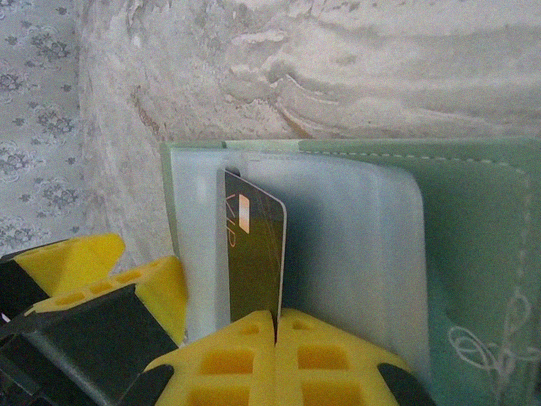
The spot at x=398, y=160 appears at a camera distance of 7 cm.
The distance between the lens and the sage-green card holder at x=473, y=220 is 6 cm.
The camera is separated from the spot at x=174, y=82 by 18 cm.
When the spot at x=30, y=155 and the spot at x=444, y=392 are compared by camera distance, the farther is the spot at x=30, y=155.
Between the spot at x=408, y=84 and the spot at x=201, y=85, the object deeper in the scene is the spot at x=201, y=85.
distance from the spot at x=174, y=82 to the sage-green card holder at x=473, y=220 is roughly 16 cm
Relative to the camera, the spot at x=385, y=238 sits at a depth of 7 cm.
